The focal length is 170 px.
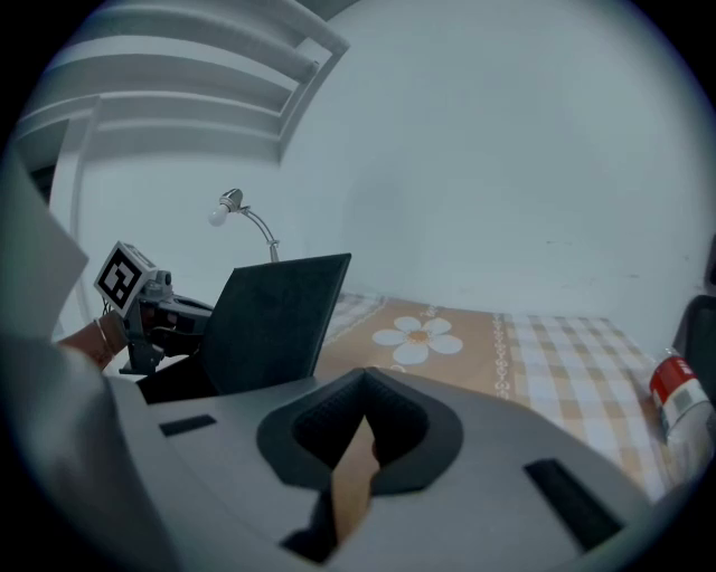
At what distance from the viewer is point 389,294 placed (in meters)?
0.550

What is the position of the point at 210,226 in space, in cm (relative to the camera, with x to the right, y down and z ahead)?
(-63.2, -24.6, 53.8)

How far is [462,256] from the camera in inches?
15.50

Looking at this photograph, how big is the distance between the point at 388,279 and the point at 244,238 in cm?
66.5

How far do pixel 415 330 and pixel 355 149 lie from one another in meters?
0.598

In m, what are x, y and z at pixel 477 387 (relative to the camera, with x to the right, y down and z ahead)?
(0.152, 0.136, 0.178)

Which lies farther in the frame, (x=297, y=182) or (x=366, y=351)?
(x=297, y=182)

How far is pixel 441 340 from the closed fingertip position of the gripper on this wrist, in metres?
0.258

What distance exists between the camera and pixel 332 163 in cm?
55.1

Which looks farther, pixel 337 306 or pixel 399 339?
pixel 337 306

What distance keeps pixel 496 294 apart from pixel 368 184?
1.608 feet

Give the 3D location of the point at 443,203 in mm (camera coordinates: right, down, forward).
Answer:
(210, -211, 387)

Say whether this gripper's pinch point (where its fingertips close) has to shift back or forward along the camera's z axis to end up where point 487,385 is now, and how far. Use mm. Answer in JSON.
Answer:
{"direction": "forward", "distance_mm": 68}

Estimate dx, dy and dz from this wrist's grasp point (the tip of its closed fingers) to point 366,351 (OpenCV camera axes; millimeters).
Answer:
(14, 71, 195)

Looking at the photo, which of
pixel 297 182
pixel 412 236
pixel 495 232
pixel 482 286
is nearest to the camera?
pixel 495 232

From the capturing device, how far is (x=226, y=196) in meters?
0.346

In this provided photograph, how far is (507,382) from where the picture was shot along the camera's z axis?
16.7 centimetres

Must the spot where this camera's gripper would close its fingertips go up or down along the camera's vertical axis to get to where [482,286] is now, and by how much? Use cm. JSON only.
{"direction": "up", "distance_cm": 4.9}

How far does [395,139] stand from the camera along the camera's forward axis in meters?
0.403

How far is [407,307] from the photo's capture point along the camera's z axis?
475mm

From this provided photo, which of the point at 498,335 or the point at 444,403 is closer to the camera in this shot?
the point at 444,403

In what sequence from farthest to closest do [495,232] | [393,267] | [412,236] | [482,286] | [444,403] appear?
[393,267] → [412,236] → [482,286] → [495,232] → [444,403]

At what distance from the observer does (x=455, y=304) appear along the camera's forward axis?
0.429 m

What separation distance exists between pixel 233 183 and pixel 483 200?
3.134 feet

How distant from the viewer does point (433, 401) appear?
6.3 cm

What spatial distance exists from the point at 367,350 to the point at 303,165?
31.07 inches

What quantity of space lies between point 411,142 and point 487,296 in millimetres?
473
